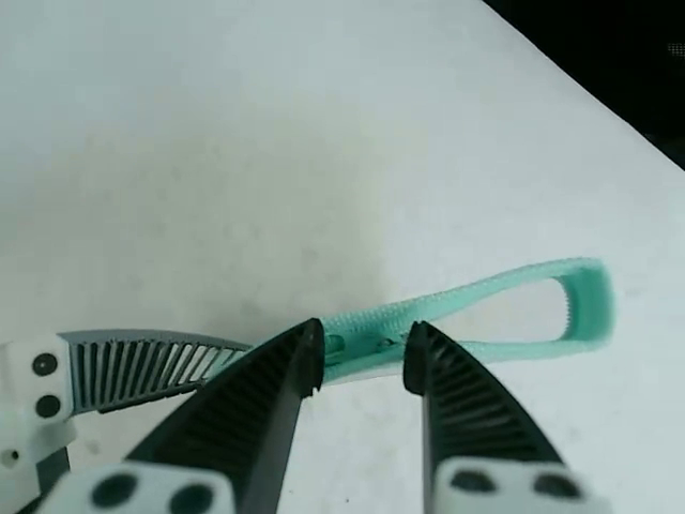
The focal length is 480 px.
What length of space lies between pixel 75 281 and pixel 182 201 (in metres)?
0.080

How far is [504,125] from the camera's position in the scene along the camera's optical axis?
360 mm

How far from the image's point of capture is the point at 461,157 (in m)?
0.350

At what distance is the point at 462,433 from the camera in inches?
3.54

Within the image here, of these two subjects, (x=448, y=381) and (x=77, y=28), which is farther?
(x=77, y=28)

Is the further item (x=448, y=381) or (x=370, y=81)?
(x=370, y=81)

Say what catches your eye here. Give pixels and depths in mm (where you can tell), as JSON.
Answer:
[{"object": "pouch", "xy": [482, 292]}, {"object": "desk", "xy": [215, 161], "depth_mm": 324}]

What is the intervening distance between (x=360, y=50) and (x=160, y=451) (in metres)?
0.330

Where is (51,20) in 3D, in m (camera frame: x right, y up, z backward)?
(-0.204, 0.161, -0.327)

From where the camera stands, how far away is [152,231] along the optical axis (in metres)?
0.310

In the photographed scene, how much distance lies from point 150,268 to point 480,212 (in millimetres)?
226

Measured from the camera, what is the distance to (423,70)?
14.12 inches

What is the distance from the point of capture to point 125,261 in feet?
0.998

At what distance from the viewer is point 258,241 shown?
1.044 feet

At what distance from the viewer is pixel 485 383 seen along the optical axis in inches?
4.15

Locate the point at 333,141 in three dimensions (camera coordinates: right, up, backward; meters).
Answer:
(-0.013, 0.081, -0.339)

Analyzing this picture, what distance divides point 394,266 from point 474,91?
0.148 metres
